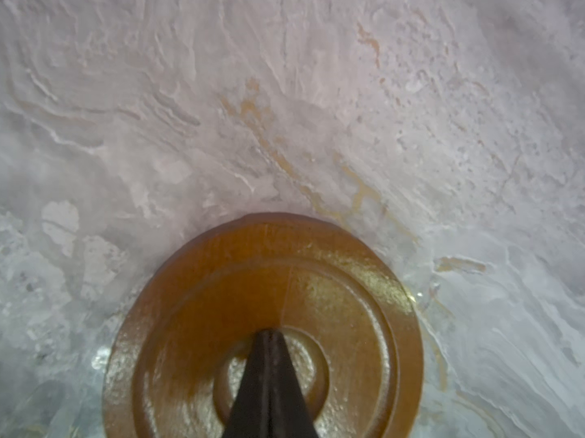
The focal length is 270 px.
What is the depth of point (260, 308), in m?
0.092
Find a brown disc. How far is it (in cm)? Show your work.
Position in the image: (282, 271)
Edge pixels: (121, 325), (417, 325)
Apparent span = 417 - 121 = 296 px
Real span ≈ 10.3 cm
Distance = focal length * real span / apparent span = 270 * 10.3 / 296 = 9.4 cm
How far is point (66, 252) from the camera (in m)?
0.089
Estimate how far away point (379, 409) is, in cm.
10.1
